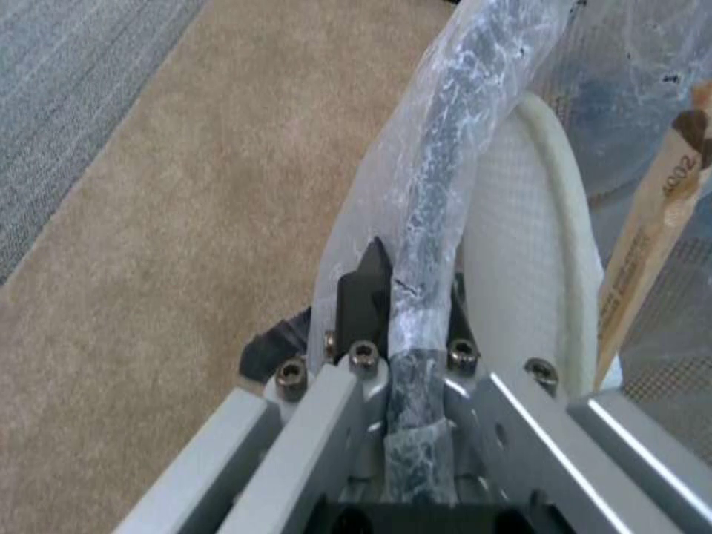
Quick one: depth of pixel (632, 282)?

125 millimeters

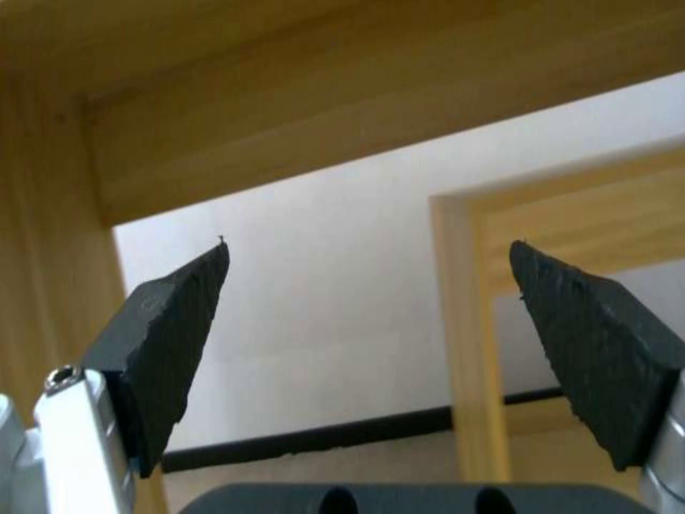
Quick one: depth of pixel (7, 234)?

479 millimeters

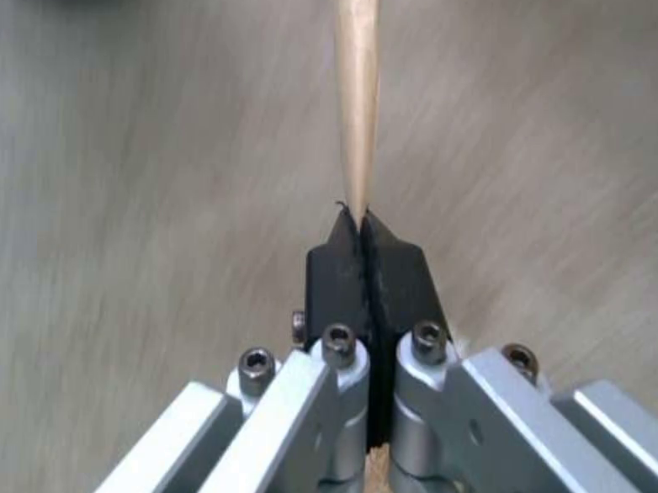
Quick one: depth of pixel (41, 135)?

304 millimeters

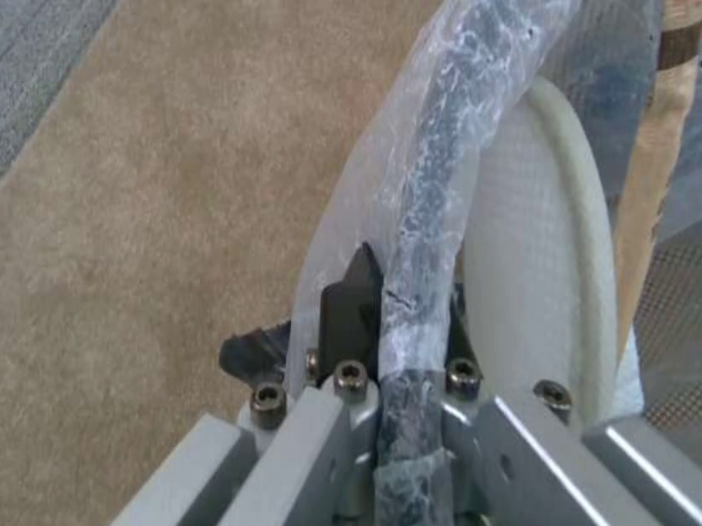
Quick one: depth of pixel (90, 179)?

486 millimeters

